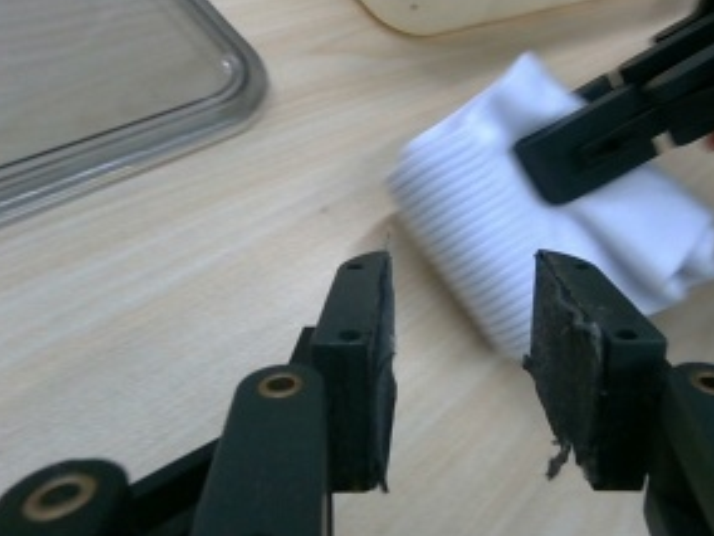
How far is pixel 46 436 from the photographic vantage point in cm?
14.3

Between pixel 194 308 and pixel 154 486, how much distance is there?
106 mm

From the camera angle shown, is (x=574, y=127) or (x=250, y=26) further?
(x=250, y=26)

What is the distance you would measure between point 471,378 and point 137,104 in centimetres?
15.0

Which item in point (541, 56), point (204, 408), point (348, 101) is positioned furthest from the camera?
point (541, 56)

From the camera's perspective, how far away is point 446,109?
24.3 centimetres

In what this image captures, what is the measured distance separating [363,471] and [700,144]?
298 millimetres

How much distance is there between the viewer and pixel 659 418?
6.7 cm

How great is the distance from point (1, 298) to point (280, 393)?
4.83 inches

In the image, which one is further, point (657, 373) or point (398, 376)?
point (398, 376)

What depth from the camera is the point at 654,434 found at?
0.069m

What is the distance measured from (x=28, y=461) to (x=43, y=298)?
44 millimetres

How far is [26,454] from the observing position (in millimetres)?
140

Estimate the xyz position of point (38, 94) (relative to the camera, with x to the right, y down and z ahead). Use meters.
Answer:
(-0.105, -0.058, 0.193)

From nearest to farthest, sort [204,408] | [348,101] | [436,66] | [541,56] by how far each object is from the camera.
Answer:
[204,408] < [348,101] < [436,66] < [541,56]

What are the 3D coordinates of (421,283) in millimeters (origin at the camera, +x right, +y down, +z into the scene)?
(23, 5, 192)

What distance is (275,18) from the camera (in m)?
0.244

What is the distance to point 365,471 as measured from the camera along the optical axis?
0.077m

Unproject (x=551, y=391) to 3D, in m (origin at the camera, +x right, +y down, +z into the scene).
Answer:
(0.033, 0.021, 0.088)

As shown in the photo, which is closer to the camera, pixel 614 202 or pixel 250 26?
pixel 614 202

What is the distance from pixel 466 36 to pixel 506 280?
0.169 m

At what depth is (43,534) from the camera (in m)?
0.053

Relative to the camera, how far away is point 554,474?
16.0 cm
